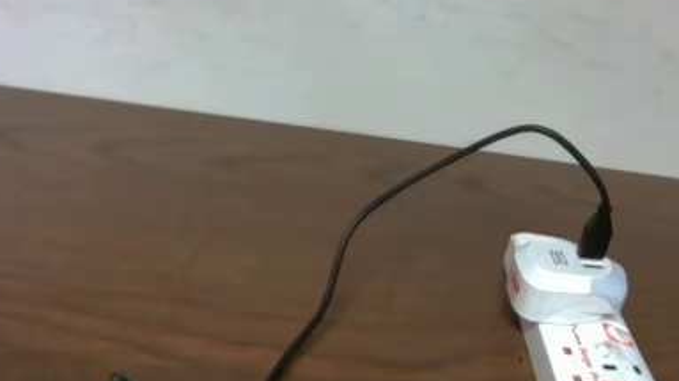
### the depth at point (x=66, y=367)? Answer in a sentence.
The depth is 320 mm.

### Point (x=538, y=39) is how far from point (x=70, y=23)? Tell me briefly.
Approximately 454 mm.

### How far back from the lens is point (x=406, y=155)? Answer in a sentence.
It's 591 mm away.

### Judge whether point (x=282, y=124) lies more than 300 mm away from the camera. Reply YES or NO.
YES

### In three-dimensional space, how far apart are point (x=493, y=137) and point (x=406, y=155)? Answer in a sentence.
That's roughly 96 mm.

### Could you estimate how far point (x=493, y=137) is from the camera? Answer in a sentence.
Its depth is about 599 mm.

